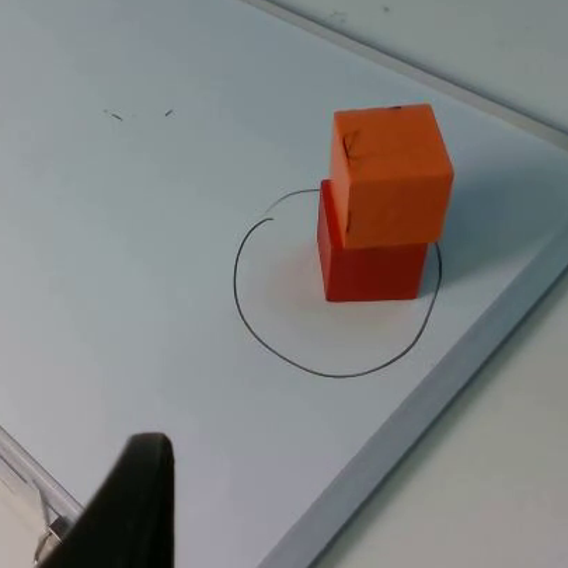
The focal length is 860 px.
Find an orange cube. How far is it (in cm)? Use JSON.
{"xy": [393, 171], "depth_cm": 41.4}
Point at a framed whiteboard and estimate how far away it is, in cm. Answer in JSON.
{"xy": [34, 140], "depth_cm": 59.5}
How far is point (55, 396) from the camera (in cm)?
46.0
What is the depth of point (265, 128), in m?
0.590
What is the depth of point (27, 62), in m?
0.656
